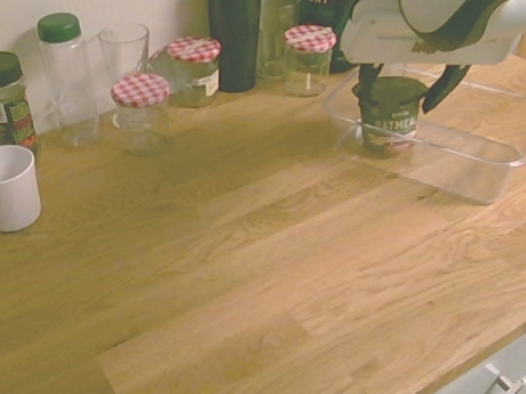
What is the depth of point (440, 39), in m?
0.539
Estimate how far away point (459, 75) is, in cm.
77.5
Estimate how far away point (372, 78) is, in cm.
77.7
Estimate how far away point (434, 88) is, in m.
0.812
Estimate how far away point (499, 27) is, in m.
0.532
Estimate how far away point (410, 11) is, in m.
0.551
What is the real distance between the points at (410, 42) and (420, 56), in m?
0.029
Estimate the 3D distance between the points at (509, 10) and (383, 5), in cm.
18.8
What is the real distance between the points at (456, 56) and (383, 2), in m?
0.124
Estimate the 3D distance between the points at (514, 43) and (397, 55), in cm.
12.9
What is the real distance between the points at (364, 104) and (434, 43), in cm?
26.7
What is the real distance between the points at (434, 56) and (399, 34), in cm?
6.0
